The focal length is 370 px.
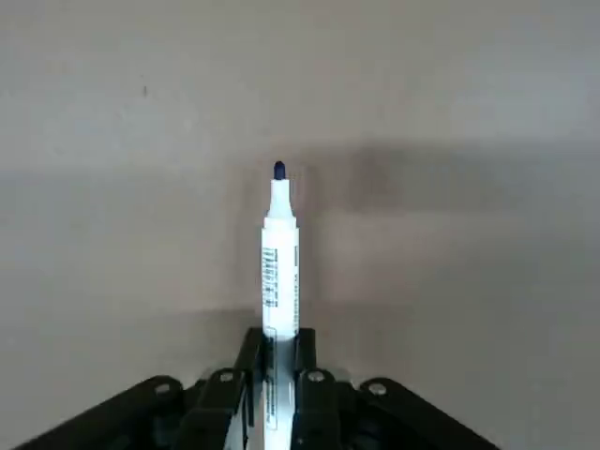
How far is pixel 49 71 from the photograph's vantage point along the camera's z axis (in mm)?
163

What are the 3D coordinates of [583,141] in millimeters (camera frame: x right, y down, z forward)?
(132, -42, 169)

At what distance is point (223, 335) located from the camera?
7.40 inches

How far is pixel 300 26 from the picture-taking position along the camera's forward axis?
16.0cm

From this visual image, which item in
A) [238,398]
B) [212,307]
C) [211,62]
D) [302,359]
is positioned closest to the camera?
[238,398]

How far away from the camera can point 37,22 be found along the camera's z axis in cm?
15.9

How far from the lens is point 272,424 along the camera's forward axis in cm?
14.5

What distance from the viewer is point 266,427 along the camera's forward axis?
0.15 meters

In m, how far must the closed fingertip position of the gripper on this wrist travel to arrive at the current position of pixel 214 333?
0.05

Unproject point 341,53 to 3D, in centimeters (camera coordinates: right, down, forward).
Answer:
(1.8, -7.9, 16.2)

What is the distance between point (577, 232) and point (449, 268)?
65 millimetres

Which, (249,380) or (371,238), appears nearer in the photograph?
(249,380)

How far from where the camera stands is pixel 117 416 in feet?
0.30

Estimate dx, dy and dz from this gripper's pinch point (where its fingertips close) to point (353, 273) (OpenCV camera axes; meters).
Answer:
(0.034, -0.029, 0.026)

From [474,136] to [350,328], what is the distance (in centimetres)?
11.1

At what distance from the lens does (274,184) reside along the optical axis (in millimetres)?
141

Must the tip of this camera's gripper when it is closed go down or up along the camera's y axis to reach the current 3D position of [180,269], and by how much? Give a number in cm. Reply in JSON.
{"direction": "up", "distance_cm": 3.1}

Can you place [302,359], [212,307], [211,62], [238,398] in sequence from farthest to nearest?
1. [212,307]
2. [211,62]
3. [302,359]
4. [238,398]

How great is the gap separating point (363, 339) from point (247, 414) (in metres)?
0.09

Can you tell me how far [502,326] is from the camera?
18.8cm

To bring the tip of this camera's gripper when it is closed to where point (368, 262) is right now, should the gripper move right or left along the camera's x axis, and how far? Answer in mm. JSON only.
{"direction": "right", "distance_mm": 42}

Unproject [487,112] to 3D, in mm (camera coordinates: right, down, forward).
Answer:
(86, -54, 167)

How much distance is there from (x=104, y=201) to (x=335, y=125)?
0.12m

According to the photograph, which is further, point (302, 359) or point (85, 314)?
point (85, 314)

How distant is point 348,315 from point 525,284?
91 mm

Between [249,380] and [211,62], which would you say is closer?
[249,380]

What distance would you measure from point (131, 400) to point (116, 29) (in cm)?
15.3
